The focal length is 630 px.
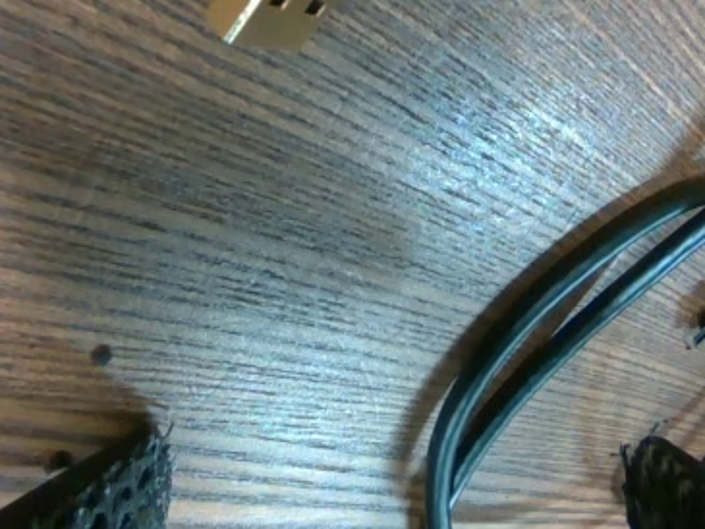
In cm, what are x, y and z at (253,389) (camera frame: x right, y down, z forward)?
(-1.5, 2.0, 10.3)

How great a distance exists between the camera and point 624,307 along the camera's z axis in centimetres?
13.0

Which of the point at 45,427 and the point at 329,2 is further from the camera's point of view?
the point at 45,427

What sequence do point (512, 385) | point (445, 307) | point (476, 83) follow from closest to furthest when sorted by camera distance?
point (476, 83), point (445, 307), point (512, 385)

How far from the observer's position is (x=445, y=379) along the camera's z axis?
123mm

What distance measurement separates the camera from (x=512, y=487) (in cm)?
16.2

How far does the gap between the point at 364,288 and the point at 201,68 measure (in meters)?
0.04

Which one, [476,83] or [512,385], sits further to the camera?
[512,385]

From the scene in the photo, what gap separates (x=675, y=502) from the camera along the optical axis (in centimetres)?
8.0

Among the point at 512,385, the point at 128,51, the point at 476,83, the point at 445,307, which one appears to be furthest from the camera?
the point at 512,385

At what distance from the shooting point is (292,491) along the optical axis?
12.2cm

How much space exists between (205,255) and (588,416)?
0.379 feet

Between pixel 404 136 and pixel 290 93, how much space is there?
18mm

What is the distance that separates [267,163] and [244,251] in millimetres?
13

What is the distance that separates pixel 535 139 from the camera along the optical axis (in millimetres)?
98

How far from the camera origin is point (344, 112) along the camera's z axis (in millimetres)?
82

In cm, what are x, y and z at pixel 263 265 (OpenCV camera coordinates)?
(-1.2, 0.0, 9.0)

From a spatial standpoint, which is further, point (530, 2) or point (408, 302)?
point (408, 302)

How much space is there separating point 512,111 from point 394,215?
0.02 meters

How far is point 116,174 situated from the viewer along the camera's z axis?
0.245 ft

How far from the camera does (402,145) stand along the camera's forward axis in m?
0.09

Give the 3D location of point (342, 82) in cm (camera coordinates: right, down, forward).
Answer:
(-0.1, -2.3, 8.0)

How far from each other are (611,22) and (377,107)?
0.133ft
